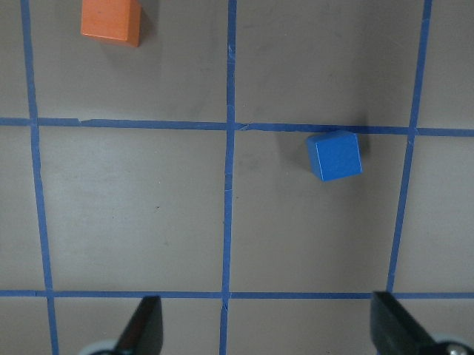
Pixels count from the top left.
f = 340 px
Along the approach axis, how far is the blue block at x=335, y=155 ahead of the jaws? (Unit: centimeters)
About 24.7 cm
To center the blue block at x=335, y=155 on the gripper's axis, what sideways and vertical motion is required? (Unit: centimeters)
Right: 9.9 cm, then up: 5.6 cm
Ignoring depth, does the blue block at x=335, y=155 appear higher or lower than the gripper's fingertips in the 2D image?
Higher
